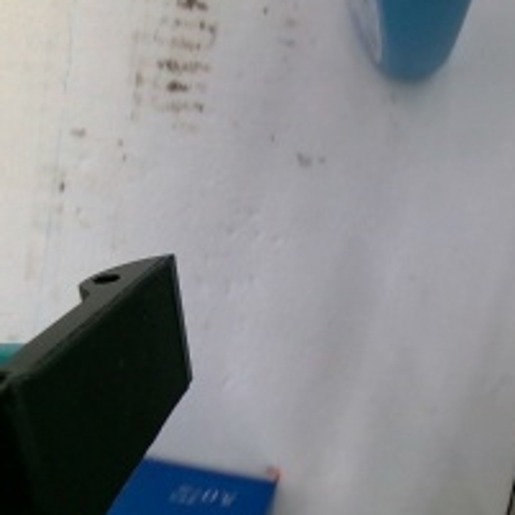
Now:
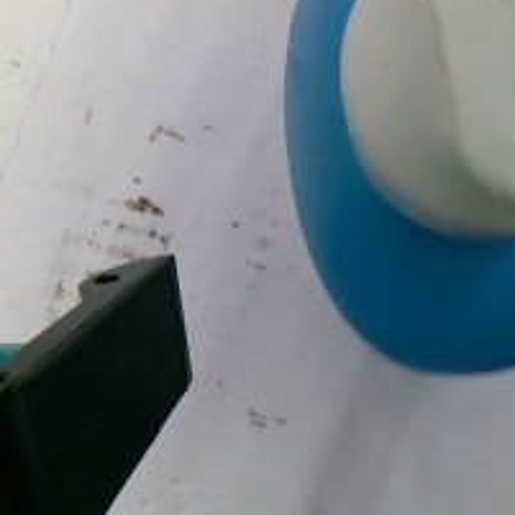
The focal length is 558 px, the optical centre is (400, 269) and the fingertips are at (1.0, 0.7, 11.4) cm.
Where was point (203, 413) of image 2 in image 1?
[263, 161]
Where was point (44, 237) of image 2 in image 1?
[118, 37]
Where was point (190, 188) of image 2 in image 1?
out of view
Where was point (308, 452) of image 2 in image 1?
[345, 180]
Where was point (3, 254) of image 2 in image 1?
[90, 55]
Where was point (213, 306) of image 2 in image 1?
[258, 78]
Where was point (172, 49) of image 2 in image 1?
out of view
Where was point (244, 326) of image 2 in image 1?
[284, 91]
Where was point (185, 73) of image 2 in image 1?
out of view
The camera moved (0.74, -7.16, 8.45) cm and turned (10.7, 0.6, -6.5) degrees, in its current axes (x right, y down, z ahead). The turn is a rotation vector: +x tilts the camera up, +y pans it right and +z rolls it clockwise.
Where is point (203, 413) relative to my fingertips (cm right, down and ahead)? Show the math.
Match in image 1: (263, 161)
Lens distortion: small
Corrected for the turn = (263, 161) rotated by (-10.7, -0.6, 6.5) degrees = (267, 251)
Disparity in y = 251 - 413 = -162 px
Pixels from centre = 251 - 269 = -18 px
Depth = (focal length * move down - pixels from centre * move ahead) / disparity = (558 * (-7.16) - (-18) * 8.45) / (-162) = (-3995.28 - (-152.1)) / (-162) = -3843.18 / (-162) = 23.7 cm
Right of the camera = (x - centre x) * depth / focal length = (203 - 400) * 23.7 / 558 = -8.4 cm
Down from the camera = (y - centre y) * depth / focal length = (413 - 269) * 23.7 / 558 = 6.1 cm
From the fingertips = (right, down, depth) - fingertips = (-8.4, 6.1, 23.7) - (1.0, 0.7, 11.4) = (-9.4, 5.4, 12.3) cm
Between the fingers? no
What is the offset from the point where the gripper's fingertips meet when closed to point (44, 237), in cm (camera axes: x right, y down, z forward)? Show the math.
Match in image 1: (118, 37)
Lens distortion: small
Corrected for the turn = (118, 37) rotated by (-10.7, -0.6, 6.5) degrees = (149, 122)
Disparity in y = 122 - 237 = -115 px
Pixels from centre = 122 - 269 = -147 px
Depth = (focal length * move down - pixels from centre * move ahead) / disparity = (558 * (-7.16) - (-147) * 8.45) / (-115) = (-3995.28 - (-1242.15)) / (-115) = -2753.13 / (-115) = 23.9 cm
Right of the camera = (x - centre x) * depth / focal length = (44 - 400) * 23.9 / 558 = -15.2 cm
Down from the camera = (y - centre y) * depth / focal length = (237 - 269) * 23.9 / 558 = -1.4 cm
From the fingertips = (right, down, depth) - fingertips = (-15.2, -1.4, 23.9) - (1.0, 0.7, 11.4) = (-16.2, -2.1, 12.5) cm
Between the fingers? no
